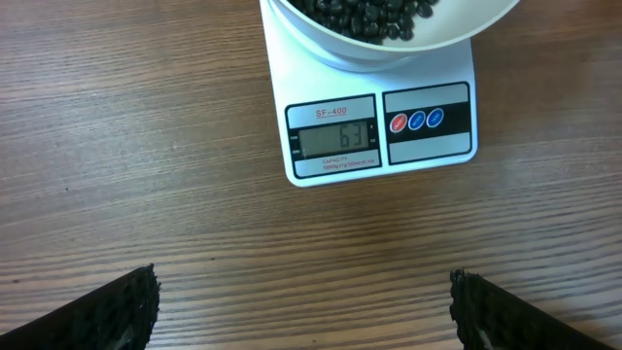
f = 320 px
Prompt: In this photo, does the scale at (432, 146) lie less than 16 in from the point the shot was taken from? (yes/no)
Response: yes

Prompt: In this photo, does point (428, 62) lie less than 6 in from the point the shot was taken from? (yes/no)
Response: no

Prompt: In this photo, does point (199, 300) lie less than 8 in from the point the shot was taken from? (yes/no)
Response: no

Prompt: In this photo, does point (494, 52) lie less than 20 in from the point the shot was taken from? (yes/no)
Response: yes

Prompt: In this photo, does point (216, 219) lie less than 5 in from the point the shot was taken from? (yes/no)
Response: no

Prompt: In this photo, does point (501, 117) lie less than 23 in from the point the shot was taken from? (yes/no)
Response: yes

